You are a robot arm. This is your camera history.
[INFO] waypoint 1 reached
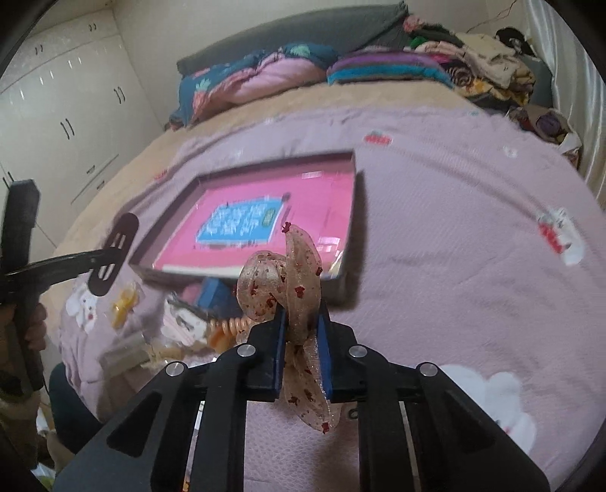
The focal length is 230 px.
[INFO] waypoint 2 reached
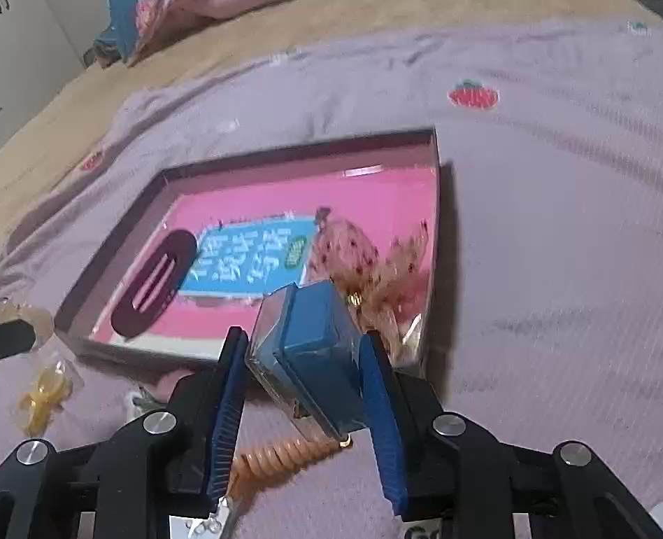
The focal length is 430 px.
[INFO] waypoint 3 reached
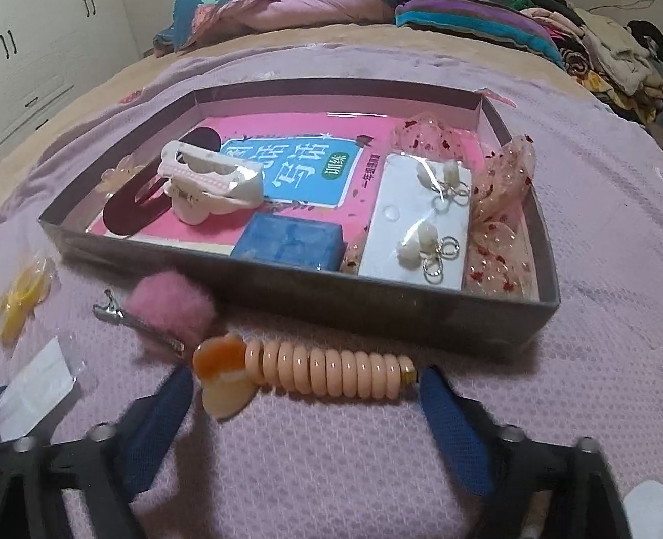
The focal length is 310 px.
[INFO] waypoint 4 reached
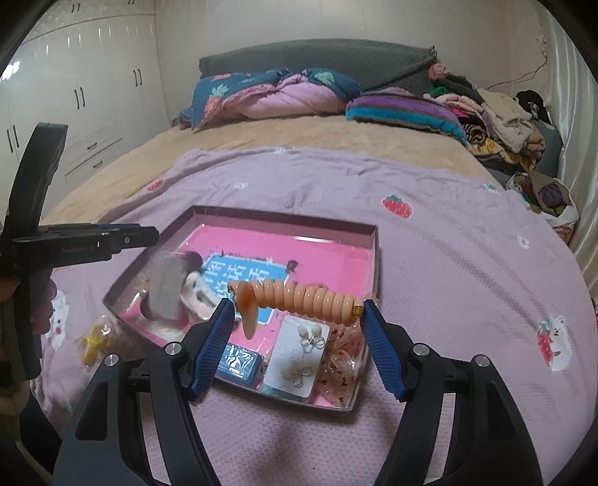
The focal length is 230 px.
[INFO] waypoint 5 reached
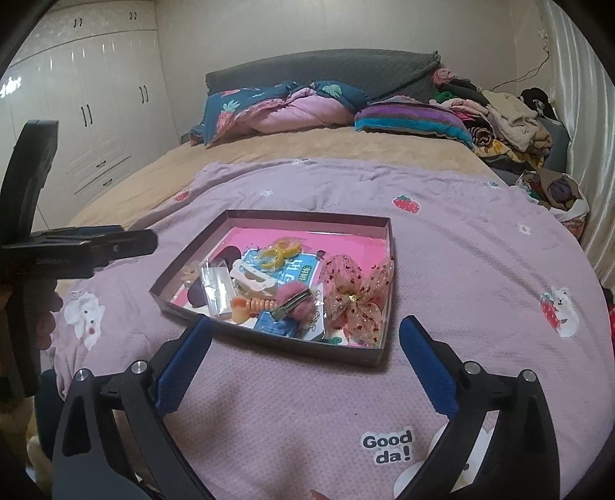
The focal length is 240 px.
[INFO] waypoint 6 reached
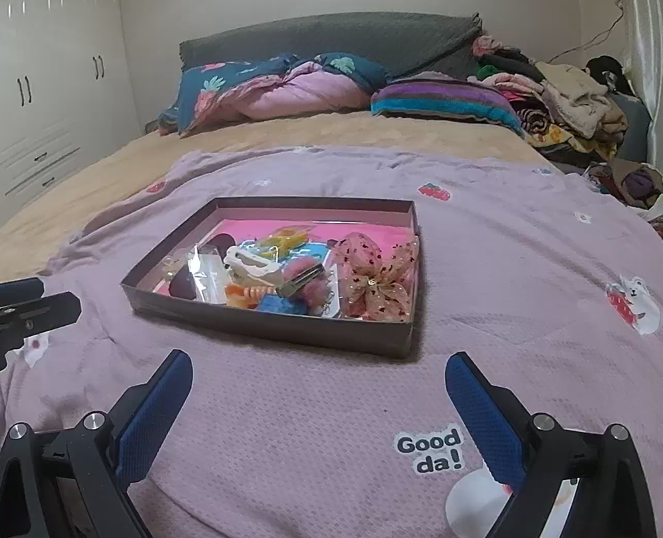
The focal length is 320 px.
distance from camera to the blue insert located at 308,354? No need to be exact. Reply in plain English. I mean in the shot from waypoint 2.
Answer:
The distance from the camera to the blue insert located at 308,354 is 11cm.
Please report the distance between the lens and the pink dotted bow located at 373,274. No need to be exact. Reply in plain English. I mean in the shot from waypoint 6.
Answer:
In camera coordinates, the pink dotted bow located at 373,274 has a depth of 30cm.
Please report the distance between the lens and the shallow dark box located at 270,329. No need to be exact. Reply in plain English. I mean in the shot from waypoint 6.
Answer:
Judging by eye, the shallow dark box located at 270,329 is 26cm from the camera.
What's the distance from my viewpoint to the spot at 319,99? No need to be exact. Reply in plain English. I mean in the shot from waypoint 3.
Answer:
Measured from the camera, the spot at 319,99 is 27cm away.
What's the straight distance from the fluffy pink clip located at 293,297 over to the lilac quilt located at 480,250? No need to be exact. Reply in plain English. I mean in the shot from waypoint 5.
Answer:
In the real scene, the fluffy pink clip located at 293,297 and the lilac quilt located at 480,250 are separated by 31cm, point to point.
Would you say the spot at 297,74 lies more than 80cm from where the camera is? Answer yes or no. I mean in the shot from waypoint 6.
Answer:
Yes.
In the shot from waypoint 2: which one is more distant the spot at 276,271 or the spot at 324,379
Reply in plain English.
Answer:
Of the spot at 276,271 and the spot at 324,379, the more distant from the viewpoint is the spot at 276,271.
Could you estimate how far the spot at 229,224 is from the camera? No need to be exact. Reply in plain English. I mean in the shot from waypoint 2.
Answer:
Looking through the camera, the spot at 229,224 is about 40cm away.
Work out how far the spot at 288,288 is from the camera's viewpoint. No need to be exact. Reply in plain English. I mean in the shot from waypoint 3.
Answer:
The depth of the spot at 288,288 is 11cm.
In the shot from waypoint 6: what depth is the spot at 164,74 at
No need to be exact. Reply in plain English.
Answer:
The spot at 164,74 sits 206cm from the camera.
